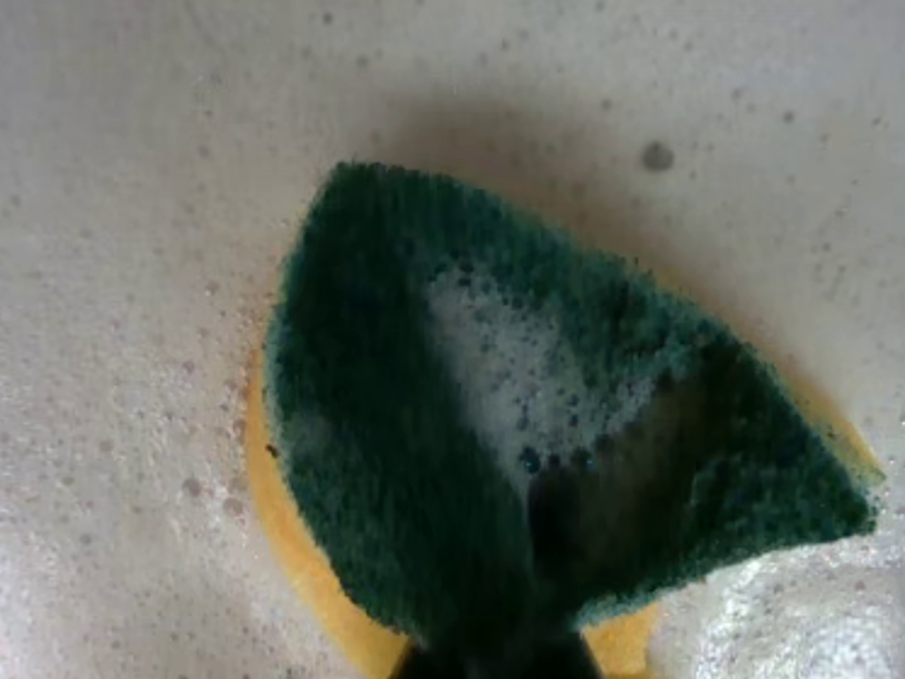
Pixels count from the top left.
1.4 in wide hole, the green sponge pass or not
No.
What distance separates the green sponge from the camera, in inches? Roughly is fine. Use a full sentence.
The distance between the lens and the green sponge is 3 in.
